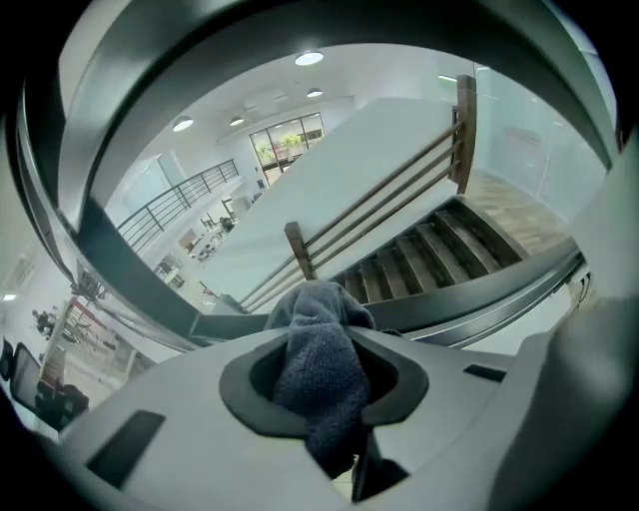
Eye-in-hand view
Depth-wise, which is further back, point x=244, y=189 or point x=424, y=194?
point x=244, y=189
Range to point x=229, y=225?
7.01 m
Tell me how far into the scene point x=384, y=277 sits, measured from the camera.
1.62 m
